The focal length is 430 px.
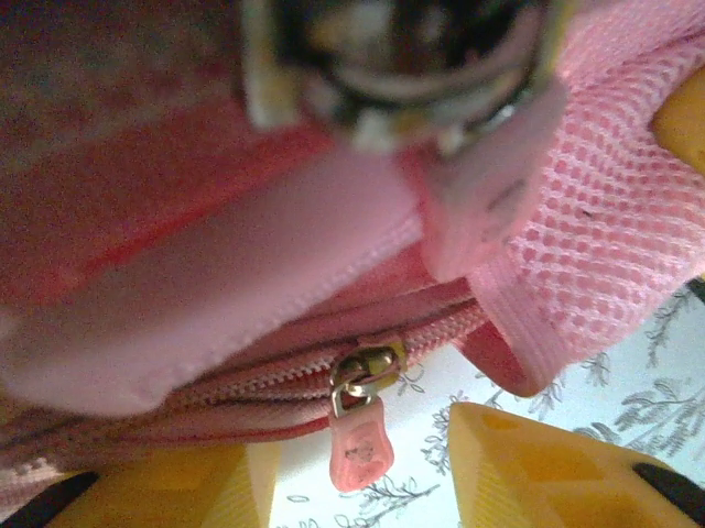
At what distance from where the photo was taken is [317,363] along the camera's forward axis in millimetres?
80

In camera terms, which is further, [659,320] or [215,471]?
[659,320]

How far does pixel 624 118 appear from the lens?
3.11 inches

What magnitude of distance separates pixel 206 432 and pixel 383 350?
0.04m

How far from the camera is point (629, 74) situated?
7.9 cm

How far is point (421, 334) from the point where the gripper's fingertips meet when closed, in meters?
0.03

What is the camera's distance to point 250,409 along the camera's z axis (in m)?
0.08

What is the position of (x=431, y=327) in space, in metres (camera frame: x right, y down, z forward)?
(0.015, 0.012, 0.085)

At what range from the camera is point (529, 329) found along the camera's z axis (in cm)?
7.7

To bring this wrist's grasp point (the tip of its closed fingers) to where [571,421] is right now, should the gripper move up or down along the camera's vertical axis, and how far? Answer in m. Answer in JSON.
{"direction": "down", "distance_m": 0.019}

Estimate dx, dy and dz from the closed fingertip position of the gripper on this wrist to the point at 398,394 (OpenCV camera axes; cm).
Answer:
(1.0, 0.1, 2.3)

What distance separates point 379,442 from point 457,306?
35 millimetres

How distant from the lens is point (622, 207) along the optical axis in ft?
0.26

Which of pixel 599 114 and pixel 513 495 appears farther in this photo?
pixel 599 114

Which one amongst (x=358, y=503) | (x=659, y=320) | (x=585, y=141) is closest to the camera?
(x=585, y=141)

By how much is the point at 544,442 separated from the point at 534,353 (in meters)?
0.01

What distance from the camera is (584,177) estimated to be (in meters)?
0.08

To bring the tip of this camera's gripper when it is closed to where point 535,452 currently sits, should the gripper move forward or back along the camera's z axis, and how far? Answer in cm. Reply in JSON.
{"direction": "back", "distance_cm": 2.3}

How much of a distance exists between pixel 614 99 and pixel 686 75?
0.02 metres

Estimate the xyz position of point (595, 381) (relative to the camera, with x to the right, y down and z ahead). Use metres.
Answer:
(0.083, 0.041, 0.148)

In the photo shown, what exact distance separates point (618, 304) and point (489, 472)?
0.04m

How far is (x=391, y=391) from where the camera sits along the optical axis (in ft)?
0.38

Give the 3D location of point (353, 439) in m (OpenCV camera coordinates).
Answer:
(-0.001, 0.036, 0.087)

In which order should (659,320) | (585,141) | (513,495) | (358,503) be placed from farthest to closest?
(659,320), (358,503), (585,141), (513,495)

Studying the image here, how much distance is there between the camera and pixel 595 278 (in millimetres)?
77

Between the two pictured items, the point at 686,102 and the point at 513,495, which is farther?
the point at 686,102
